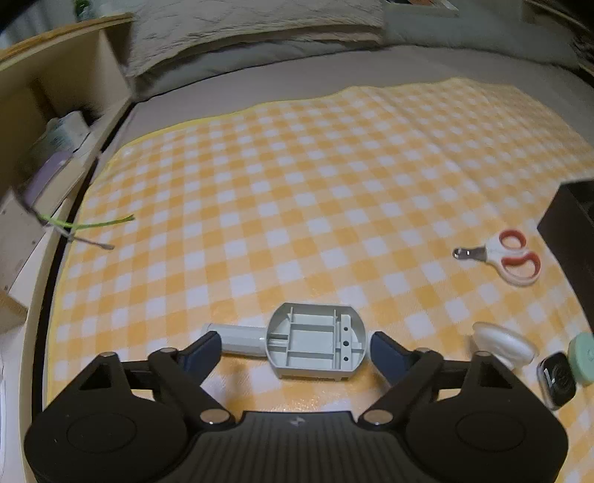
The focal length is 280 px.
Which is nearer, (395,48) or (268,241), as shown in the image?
(268,241)

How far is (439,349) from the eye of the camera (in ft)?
0.585

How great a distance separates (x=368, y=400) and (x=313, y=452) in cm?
12.9

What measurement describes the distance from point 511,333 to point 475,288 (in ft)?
0.259

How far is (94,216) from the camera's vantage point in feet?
0.983

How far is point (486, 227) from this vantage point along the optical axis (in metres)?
0.239

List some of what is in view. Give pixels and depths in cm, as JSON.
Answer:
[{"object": "checkered cloth", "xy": [297, 186], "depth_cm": 29.4}]

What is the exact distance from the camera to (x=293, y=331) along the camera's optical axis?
175 millimetres

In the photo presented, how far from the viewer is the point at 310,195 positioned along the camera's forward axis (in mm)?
283

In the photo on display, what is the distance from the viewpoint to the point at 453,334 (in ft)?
0.604

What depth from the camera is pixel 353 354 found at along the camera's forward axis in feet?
0.528

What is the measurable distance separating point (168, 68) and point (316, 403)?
791 mm

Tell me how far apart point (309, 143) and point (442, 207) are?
0.628 feet

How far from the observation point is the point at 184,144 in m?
0.369

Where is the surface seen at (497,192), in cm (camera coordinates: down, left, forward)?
(-9.5, -24.5, 26.3)

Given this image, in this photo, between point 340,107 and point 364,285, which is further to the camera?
point 340,107

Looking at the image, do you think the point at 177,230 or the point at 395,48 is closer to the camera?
the point at 177,230

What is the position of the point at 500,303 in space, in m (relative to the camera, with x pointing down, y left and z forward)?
(0.028, -0.178, 0.192)
